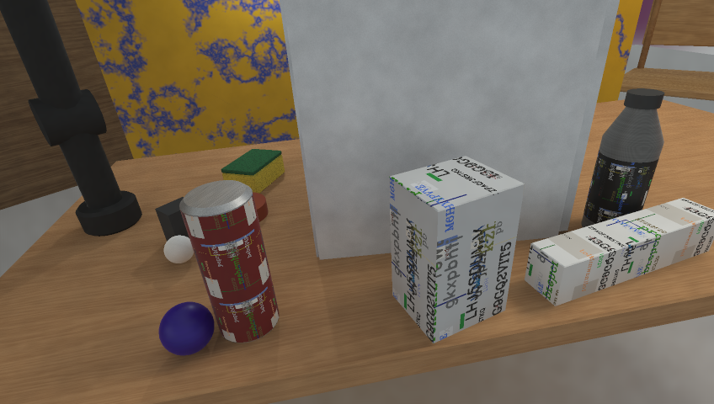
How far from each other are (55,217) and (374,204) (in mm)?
2153

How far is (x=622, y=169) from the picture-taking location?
391 millimetres

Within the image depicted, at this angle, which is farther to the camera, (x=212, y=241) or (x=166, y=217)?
(x=166, y=217)

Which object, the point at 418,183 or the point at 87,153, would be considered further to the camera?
the point at 87,153

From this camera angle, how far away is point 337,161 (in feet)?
1.239

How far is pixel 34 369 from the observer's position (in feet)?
1.067

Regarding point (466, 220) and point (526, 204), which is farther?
point (526, 204)

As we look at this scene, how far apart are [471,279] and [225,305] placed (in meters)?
0.197

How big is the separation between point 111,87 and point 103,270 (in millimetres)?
514

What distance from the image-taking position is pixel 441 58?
33.9 cm

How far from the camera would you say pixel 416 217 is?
289 millimetres

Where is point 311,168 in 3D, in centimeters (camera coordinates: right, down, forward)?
(-4.5, -3.3, 38.0)

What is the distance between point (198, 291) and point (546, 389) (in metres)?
0.911

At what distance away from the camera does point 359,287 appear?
38.7cm

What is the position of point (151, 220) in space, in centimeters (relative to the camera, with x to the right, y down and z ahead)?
(-28.6, 2.5, 53.9)

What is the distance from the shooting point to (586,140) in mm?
393

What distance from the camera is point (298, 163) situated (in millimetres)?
683
